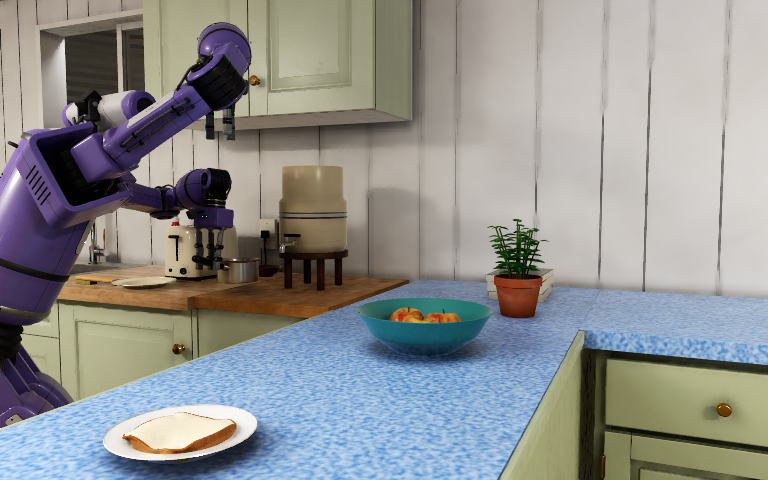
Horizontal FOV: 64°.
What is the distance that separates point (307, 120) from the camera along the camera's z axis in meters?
2.13

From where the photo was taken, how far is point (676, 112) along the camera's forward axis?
5.936 feet

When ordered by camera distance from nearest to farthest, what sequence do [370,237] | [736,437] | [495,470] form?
[495,470] → [736,437] → [370,237]

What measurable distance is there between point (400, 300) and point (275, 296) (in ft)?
2.10

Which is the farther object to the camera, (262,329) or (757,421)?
(262,329)

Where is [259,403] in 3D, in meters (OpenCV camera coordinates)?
(-0.176, 0.231, 0.864)

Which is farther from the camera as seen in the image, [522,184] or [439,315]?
[522,184]

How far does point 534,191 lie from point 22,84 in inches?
97.13

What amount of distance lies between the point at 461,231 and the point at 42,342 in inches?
59.06

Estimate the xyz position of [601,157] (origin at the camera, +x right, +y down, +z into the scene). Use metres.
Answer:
(0.678, -0.257, 1.905)

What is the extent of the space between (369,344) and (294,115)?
1.03 metres

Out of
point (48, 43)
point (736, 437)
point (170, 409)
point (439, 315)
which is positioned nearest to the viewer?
point (170, 409)

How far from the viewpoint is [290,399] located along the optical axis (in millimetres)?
881

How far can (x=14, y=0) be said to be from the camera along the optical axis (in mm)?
2898

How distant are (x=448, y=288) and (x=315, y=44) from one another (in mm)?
870

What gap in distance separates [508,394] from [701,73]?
1348mm

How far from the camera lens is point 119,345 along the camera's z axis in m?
1.98

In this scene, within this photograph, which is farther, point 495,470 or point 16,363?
point 16,363

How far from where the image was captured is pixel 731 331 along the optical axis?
4.335 feet

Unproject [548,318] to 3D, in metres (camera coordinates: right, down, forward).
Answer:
(0.394, 0.188, 1.463)

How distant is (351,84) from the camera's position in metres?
1.86

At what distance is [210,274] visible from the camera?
2175mm

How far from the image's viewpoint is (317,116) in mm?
2020
